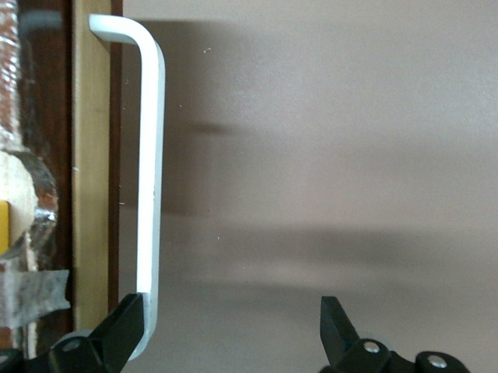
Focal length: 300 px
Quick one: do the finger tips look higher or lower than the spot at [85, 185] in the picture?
Lower
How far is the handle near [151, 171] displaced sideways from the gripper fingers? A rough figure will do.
Left: 4 cm
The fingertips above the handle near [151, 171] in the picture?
No
